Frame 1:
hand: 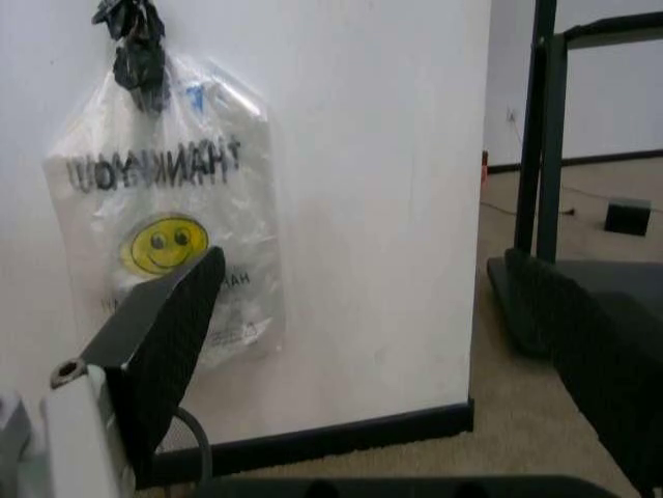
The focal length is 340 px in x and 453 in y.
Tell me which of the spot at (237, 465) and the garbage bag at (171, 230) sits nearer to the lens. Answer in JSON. {"estimate": "garbage bag at (171, 230)"}
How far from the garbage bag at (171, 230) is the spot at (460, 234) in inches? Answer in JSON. {"estimate_in": 18.4}
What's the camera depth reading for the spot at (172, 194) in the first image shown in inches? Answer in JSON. {"estimate_in": 18.9}
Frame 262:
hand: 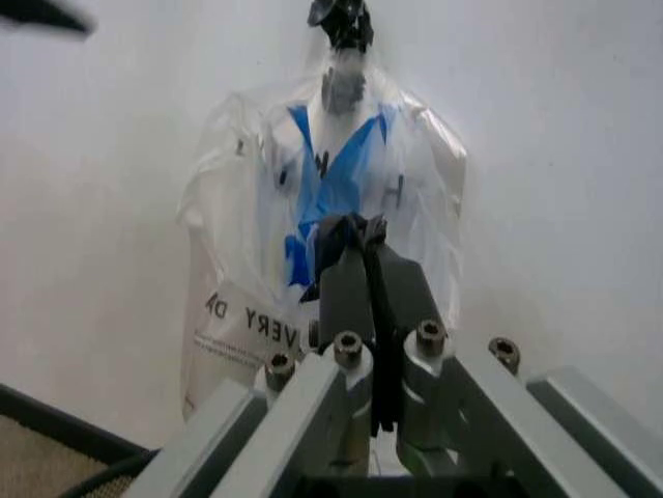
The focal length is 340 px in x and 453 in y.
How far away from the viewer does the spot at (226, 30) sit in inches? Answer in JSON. {"estimate_in": 18.3}
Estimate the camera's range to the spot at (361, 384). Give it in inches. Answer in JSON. {"estimate_in": 3.2}
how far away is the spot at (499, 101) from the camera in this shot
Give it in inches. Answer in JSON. {"estimate_in": 15.0}
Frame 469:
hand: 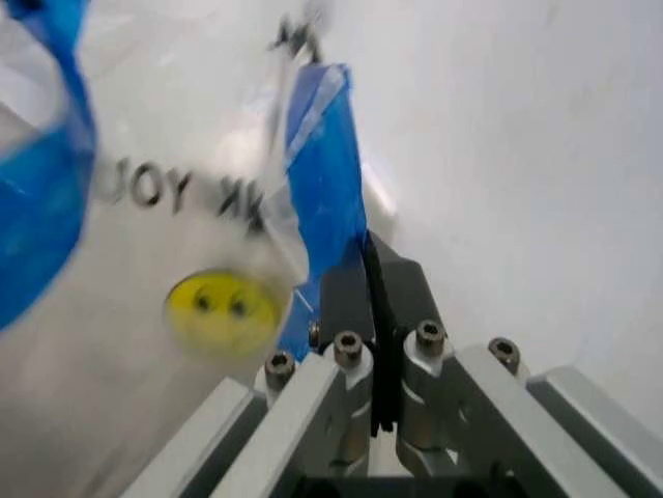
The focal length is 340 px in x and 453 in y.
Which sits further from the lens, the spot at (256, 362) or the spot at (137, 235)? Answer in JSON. {"estimate": "spot at (137, 235)"}
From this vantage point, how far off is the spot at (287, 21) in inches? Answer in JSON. {"estimate_in": 16.9}
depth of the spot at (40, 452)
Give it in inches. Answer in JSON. {"estimate_in": 21.5}
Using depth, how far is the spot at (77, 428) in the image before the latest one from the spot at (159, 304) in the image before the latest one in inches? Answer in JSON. {"estimate_in": 11.5}
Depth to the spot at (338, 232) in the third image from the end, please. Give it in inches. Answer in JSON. {"estimate_in": 21.9}
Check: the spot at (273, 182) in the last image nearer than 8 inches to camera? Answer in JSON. {"estimate": false}
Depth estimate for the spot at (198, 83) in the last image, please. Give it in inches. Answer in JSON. {"estimate_in": 18.4}
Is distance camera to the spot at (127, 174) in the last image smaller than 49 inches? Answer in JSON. {"estimate": true}
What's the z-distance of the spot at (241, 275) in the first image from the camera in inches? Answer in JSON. {"estimate_in": 20.8}
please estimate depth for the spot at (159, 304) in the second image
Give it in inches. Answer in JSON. {"estimate_in": 21.6}
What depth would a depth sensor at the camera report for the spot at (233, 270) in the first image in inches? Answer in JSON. {"estimate_in": 20.5}
